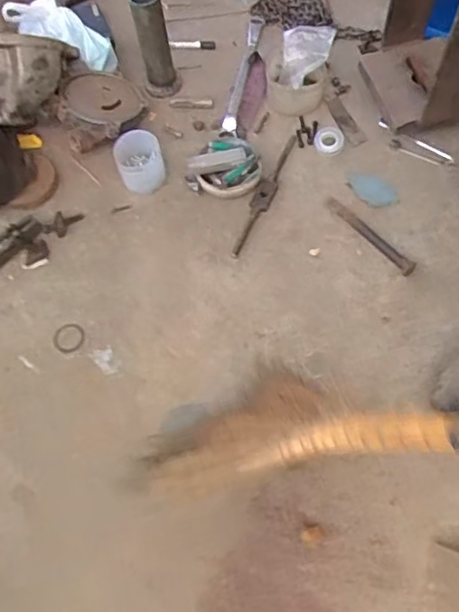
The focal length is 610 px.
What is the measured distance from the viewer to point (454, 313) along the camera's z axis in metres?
1.042

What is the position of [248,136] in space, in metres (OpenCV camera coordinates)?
(0.040, -0.349, 1.209)

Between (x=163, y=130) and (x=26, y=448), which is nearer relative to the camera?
(x=26, y=448)

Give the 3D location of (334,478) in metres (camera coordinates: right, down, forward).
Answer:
(0.163, 0.259, 0.955)

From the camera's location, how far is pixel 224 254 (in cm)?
111.1

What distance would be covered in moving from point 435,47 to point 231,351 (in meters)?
0.725

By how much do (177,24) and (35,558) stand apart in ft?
3.444

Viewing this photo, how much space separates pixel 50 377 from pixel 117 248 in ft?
0.823

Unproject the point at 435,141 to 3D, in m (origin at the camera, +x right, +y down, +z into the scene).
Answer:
(0.423, -0.340, 1.181)

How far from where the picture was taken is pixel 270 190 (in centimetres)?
114.9

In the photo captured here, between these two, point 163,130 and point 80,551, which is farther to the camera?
point 163,130

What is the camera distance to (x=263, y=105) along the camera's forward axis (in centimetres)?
121.1

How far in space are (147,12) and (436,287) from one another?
2.346ft

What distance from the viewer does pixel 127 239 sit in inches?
44.83

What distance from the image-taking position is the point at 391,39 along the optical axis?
1.138m

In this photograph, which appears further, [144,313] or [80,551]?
[144,313]

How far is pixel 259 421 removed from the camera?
0.899 m

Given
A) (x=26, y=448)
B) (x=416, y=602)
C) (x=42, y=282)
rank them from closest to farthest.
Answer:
(x=416, y=602), (x=26, y=448), (x=42, y=282)

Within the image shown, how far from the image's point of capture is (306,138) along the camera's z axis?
119.1cm

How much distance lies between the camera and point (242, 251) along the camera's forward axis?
110.7 cm

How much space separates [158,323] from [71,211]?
0.924 feet

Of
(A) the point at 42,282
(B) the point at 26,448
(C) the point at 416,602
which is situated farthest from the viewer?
(A) the point at 42,282

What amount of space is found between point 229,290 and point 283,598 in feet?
1.556
